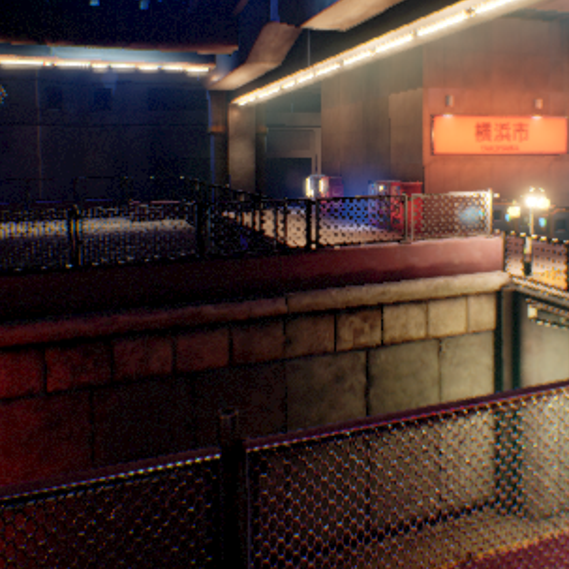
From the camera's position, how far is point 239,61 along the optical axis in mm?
23595

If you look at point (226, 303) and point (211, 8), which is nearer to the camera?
point (226, 303)

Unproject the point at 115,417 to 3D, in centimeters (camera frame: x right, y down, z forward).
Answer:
(-334, 256, 1331)

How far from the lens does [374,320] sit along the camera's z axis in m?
14.5

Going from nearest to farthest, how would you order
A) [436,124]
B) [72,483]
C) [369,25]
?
1. [72,483]
2. [369,25]
3. [436,124]

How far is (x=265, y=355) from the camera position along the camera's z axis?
1393cm

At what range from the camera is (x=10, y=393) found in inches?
497

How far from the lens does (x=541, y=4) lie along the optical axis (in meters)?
16.3

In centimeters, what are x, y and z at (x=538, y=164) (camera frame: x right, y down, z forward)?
(1102, -523, 2453)

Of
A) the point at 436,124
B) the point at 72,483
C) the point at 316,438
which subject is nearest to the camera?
the point at 72,483

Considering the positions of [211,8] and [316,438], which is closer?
[316,438]

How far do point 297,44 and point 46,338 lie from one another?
13833 millimetres

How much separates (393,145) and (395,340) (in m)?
13.1

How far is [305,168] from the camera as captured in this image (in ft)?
161

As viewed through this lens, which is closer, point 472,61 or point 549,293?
point 549,293

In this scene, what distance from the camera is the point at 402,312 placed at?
48.2 feet

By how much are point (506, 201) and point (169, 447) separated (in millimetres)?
16765

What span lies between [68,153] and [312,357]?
3582cm

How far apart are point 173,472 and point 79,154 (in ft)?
151

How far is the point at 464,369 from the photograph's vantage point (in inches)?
613

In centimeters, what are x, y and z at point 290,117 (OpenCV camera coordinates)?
(55, -1332, 4594)

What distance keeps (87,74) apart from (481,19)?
37.5 metres

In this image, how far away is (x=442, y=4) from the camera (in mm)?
11583
